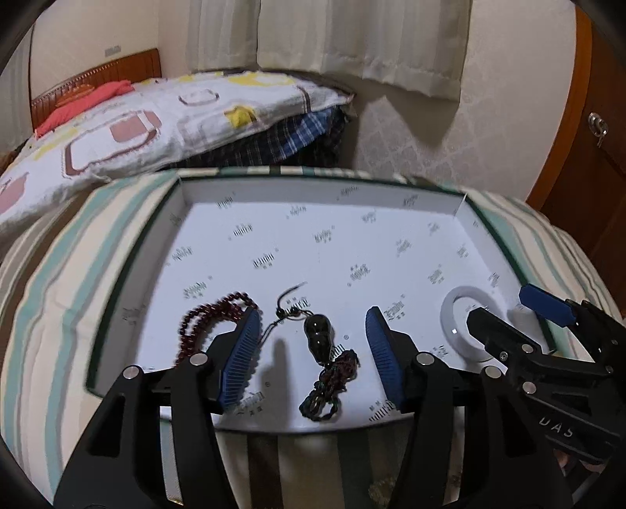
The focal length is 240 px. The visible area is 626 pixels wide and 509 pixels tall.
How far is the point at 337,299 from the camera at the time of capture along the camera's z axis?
0.17 meters

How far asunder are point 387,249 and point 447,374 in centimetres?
16.0

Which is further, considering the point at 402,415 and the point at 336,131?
the point at 336,131

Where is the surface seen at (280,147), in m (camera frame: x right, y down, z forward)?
(-0.099, -0.312, 0.666)

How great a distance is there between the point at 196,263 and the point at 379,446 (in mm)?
186

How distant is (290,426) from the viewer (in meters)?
0.11

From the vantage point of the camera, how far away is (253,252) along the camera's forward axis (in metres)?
0.20

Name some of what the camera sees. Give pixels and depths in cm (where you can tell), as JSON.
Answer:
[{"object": "dark gourd pendant", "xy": [319, 339], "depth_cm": 13.8}, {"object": "wooden door", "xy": [586, 137]}, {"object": "dark red bead bracelet", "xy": [207, 321]}, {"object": "white box lid tray", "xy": [313, 195], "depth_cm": 24.1}]

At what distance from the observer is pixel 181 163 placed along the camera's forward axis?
17.69 inches

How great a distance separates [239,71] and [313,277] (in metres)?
1.22

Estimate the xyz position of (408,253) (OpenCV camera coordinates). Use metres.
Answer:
(0.088, 0.001, 0.212)

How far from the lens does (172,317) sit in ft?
0.47

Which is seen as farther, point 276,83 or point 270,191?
point 276,83

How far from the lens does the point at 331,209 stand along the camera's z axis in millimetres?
244

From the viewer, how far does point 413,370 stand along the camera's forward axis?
0.07 meters

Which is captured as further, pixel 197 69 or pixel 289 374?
pixel 197 69

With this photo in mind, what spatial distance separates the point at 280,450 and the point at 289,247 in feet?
0.50

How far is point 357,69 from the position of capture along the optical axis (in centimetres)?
62.9
